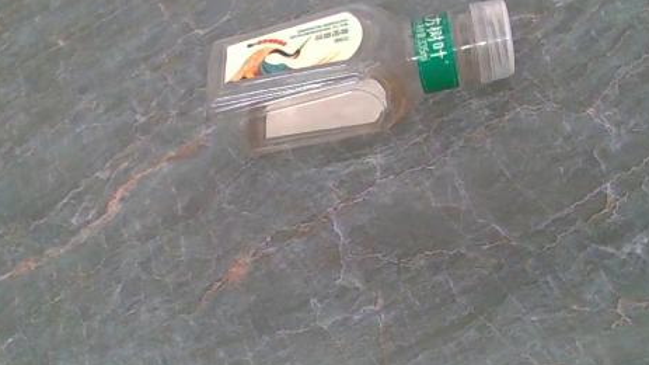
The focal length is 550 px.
bigger irl out of the larger white-capped bottle and the white label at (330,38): the larger white-capped bottle
The larger white-capped bottle at (337,73) is offset from the white label at (330,38), in the camera's directions, by 0.3 centimeters right, 2.0 centimeters down and 0.6 centimeters back.
